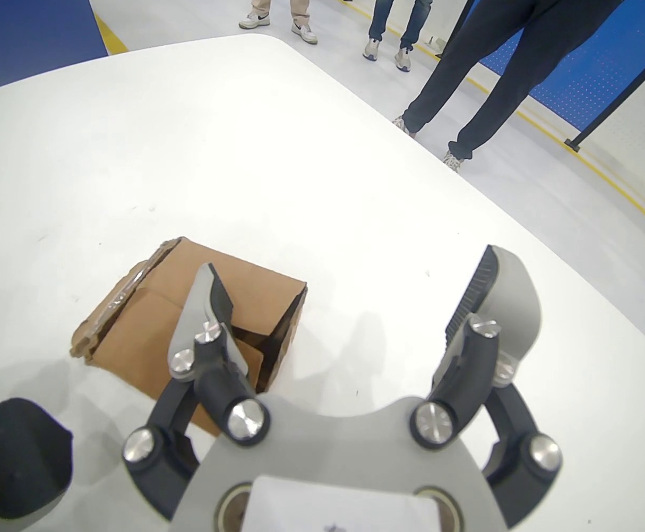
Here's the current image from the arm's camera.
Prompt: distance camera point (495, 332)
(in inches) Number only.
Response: 2.7

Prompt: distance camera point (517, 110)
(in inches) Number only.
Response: 82.0

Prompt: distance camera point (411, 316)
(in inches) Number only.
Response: 9.5

